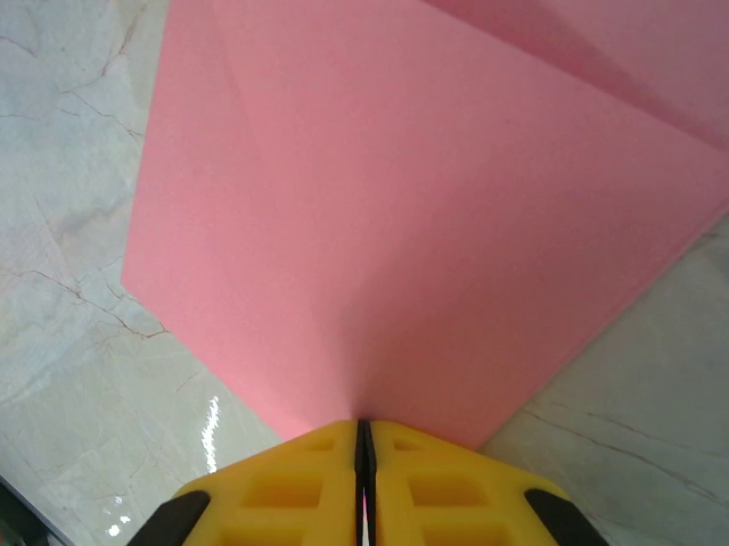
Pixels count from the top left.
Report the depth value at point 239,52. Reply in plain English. In camera coordinates, point 239,52 has a depth of 8.0 centimeters.
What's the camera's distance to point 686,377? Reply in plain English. Point 686,377 has a depth from the camera of 6.0 centimeters.
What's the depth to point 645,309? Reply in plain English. The distance between the lens and point 645,309 is 6.0 centimeters.
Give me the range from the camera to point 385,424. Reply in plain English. The distance from the camera to point 385,424 is 8.5 centimeters.
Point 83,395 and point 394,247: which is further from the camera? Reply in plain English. Between point 83,395 and point 394,247, the greater distance from the camera belongs to point 83,395.
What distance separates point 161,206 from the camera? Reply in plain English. From the lens, point 161,206 is about 10.2 centimeters away.
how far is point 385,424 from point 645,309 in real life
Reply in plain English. The distance separating point 645,309 and point 385,424 is roughly 4.8 centimeters.
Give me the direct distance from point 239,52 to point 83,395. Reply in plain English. The 3D distance between point 239,52 and point 83,395 comes to 13.8 centimeters.
